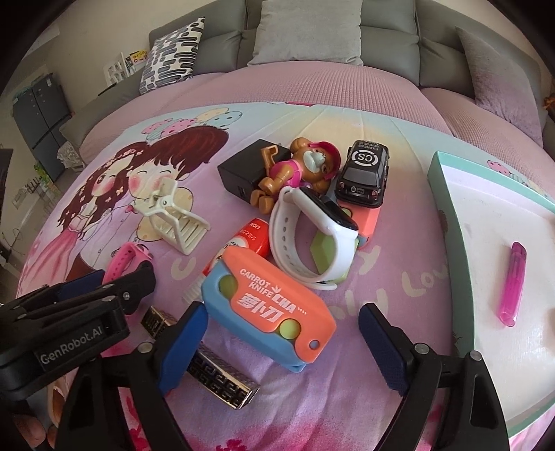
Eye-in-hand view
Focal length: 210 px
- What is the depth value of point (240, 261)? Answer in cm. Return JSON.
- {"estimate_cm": 10.4}
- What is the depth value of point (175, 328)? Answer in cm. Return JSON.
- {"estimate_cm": 8.0}
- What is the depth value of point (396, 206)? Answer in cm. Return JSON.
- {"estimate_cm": 15.2}
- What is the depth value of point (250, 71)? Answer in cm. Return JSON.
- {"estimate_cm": 49.3}
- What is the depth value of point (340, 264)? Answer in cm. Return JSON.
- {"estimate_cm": 10.7}
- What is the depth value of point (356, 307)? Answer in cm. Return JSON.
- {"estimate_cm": 11.8}
